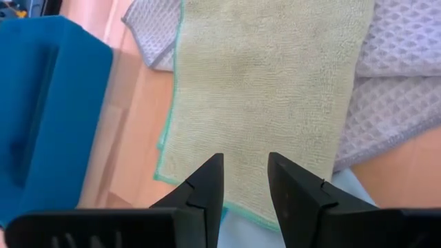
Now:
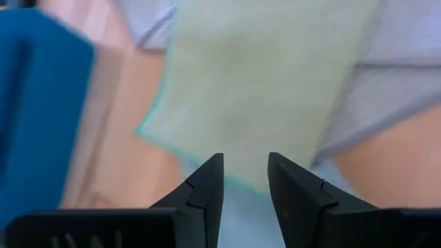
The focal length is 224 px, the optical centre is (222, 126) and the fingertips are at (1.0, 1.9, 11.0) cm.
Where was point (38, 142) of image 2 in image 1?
[60, 144]
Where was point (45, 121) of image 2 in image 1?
[66, 123]
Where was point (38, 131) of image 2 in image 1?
[60, 133]
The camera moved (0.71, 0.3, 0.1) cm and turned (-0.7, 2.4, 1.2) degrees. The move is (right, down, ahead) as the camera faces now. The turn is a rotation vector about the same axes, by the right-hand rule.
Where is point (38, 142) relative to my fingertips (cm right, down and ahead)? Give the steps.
Match in image 1: (60, 144)
Lens distortion: small
Corrected for the turn = (60, 144) rotated by (0.7, -2.4, -1.2) degrees = (46, 145)
Shift in x = 46 - 38 = 8 px, too small to triangulate
Estimated depth: about 25.8 cm
Right of the camera: about -21.5 cm
Down from the camera: about 1.9 cm
From the fingertips = (right, down, depth) - fingertips = (-21.5, 1.9, 25.8) - (1.0, 1.9, 11.0) = (-22.5, 0.0, 14.8) cm
Between the fingers? no
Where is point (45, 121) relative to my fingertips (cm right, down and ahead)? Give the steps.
Match in image 1: (66, 123)
Lens distortion: small
Corrected for the turn = (66, 123) rotated by (0.7, -2.4, -1.2) degrees = (52, 124)
Shift in x = 52 - 45 = 7 px, too small to triangulate
Estimated depth: about 25.8 cm
Right of the camera: about -20.7 cm
Down from the camera: about -0.6 cm
From the fingertips = (right, down, depth) - fingertips = (-20.7, -0.6, 25.8) - (1.0, 1.9, 11.0) = (-21.7, -2.5, 14.8) cm
Between the fingers? no
